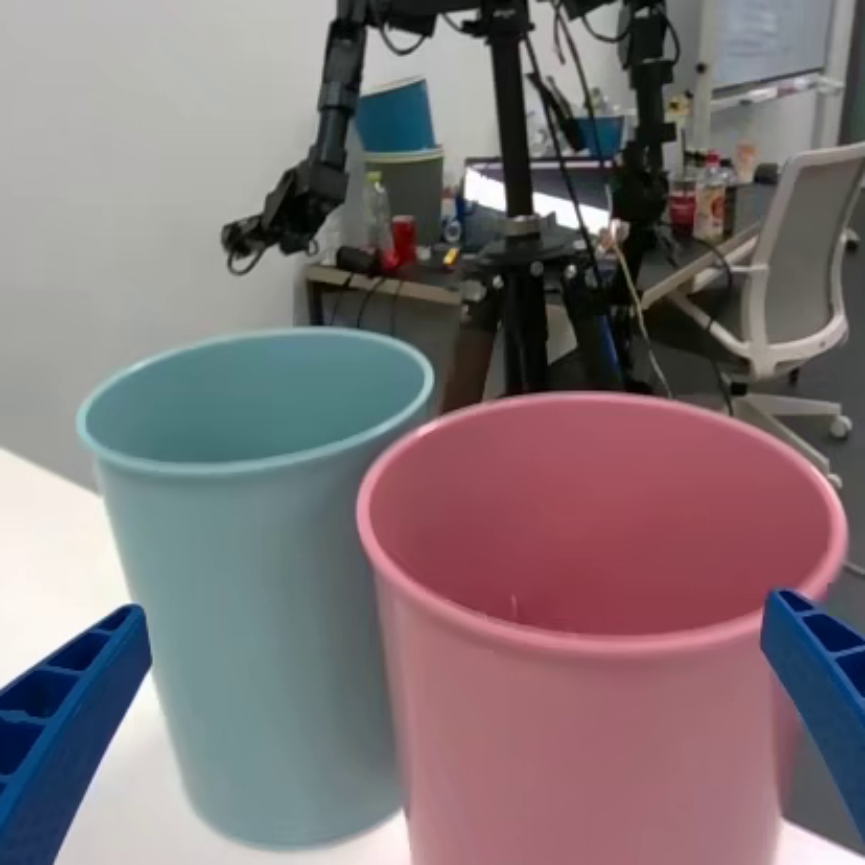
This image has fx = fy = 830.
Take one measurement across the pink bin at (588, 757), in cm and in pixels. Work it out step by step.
Physical size ≈ 12.9 cm
Edge pixels: (395, 721), (788, 721)
Size in pixels = 788 − 395 = 393 px
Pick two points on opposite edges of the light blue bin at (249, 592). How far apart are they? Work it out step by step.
Physical size ≈ 26.1 cm
Edge pixels: (220, 832), (261, 332)
Size in pixels = √((261 − 220)² + (832 − 332)²) = 502 px
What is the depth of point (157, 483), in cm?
32.1
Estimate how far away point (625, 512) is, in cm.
36.2
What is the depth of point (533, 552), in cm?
37.7
